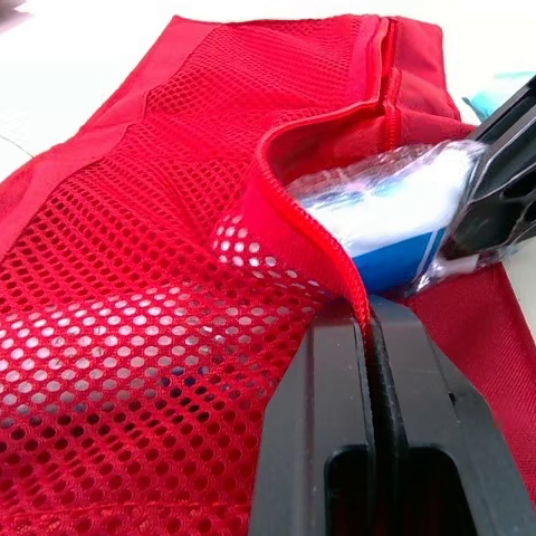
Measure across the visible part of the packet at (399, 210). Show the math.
Actual span ≈ 3.7 cm
Edge pixels: (382, 153), (422, 286)
Span in pixels = sqrt((422 - 382)^2 + (286 - 153)^2) = 139 px
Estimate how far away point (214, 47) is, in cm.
21.1
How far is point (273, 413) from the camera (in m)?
0.061
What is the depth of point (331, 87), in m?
0.191
